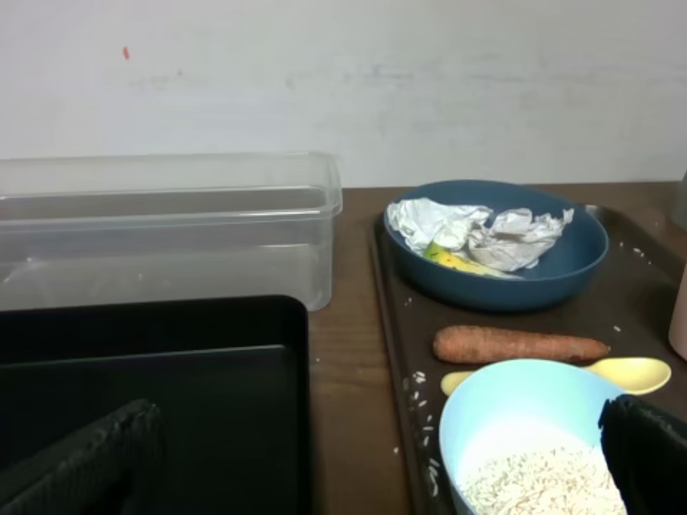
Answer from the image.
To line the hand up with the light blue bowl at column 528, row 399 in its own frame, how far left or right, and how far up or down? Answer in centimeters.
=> 8.8 right and 12.5 down
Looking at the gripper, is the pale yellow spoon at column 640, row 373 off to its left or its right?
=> right
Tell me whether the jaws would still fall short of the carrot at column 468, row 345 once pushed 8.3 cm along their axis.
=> yes
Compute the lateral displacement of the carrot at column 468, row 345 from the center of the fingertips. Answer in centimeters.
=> 6.2 right
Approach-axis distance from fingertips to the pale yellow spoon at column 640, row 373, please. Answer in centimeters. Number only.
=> 18.4
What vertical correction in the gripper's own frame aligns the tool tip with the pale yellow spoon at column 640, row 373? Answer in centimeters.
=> 14.3 down
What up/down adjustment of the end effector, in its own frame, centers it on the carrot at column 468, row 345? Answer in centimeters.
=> 12.7 down
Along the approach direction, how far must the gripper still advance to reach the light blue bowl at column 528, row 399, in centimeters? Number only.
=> 14.0
